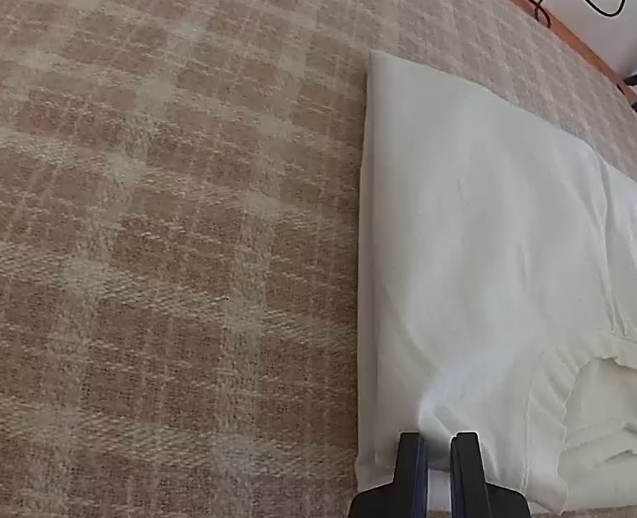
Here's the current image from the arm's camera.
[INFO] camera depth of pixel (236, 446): 12.5 centimetres
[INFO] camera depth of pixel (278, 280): 15.5 centimetres
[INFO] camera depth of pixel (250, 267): 15.3 centimetres
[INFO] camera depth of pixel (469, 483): 9.9 centimetres
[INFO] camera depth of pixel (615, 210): 25.1 centimetres
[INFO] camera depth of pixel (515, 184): 21.3 centimetres
